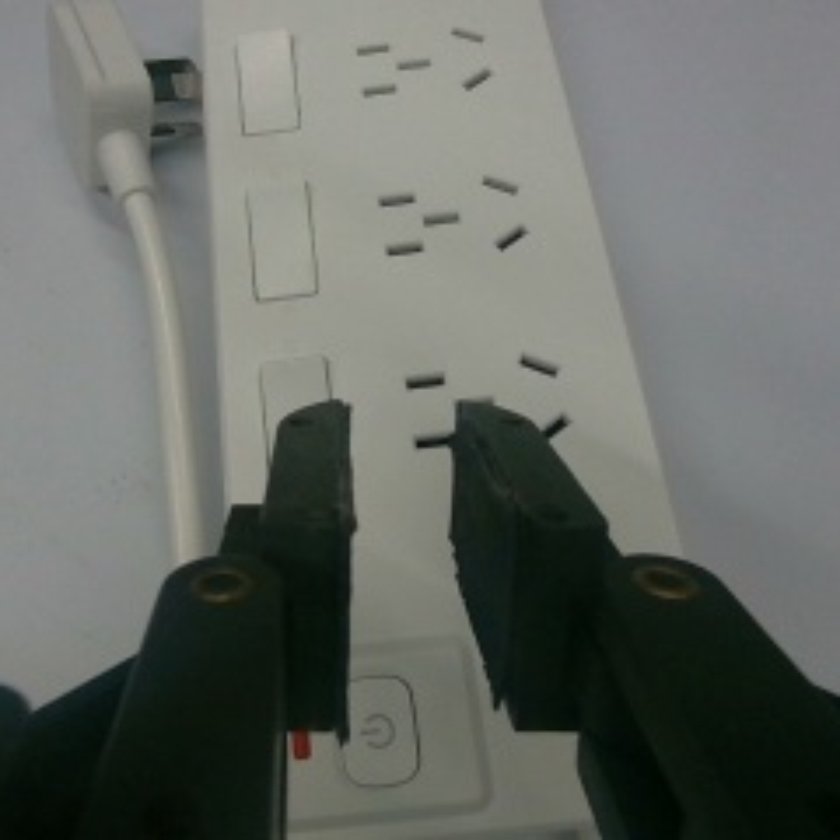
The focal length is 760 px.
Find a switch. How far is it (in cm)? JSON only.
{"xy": [379, 754], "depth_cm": 13.1}
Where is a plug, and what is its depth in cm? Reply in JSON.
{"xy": [110, 85], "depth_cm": 17.6}
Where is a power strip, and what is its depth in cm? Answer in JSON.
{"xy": [414, 285], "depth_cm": 16.2}
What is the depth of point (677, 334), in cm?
17.9
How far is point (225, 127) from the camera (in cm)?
18.0
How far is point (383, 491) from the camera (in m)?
0.147
